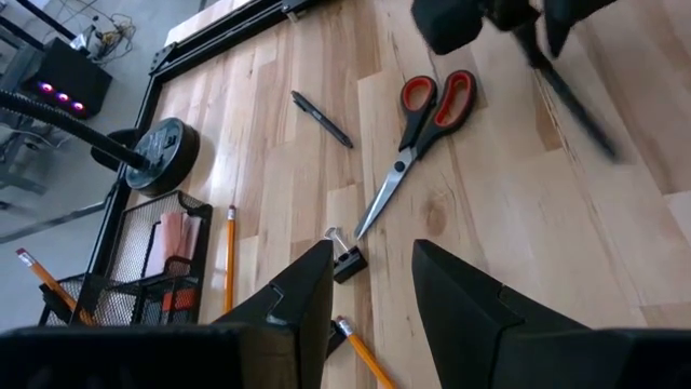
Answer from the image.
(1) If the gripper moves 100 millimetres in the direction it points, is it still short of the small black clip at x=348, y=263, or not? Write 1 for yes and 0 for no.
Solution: 1
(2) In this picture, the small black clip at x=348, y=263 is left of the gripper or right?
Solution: Left.
